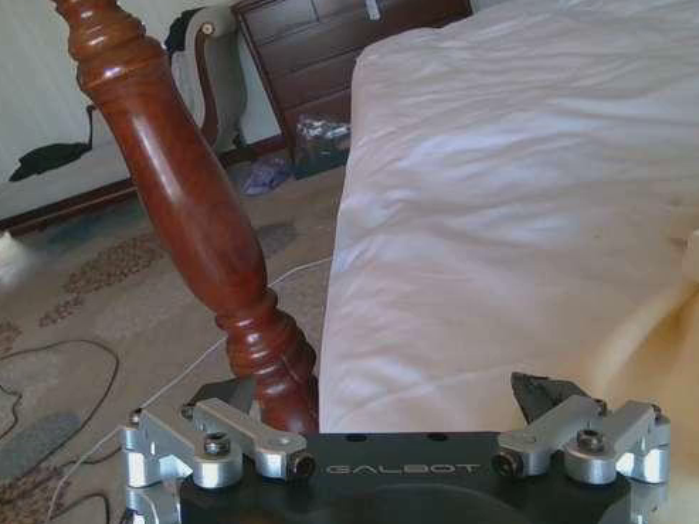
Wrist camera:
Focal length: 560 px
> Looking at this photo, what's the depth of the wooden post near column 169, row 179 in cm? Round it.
About 56cm.
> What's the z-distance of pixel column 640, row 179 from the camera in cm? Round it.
Depth: 42cm.
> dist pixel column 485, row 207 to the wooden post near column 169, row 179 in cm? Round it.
~31cm
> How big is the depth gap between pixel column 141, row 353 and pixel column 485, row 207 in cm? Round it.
by 137cm
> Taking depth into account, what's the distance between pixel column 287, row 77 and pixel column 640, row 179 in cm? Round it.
That's roughly 278cm.
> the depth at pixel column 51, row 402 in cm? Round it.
Pixel column 51, row 402 sits about 174cm away.
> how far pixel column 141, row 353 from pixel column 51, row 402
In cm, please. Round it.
Roughly 30cm.
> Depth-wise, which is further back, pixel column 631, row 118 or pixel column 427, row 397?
Pixel column 631, row 118 is more distant.
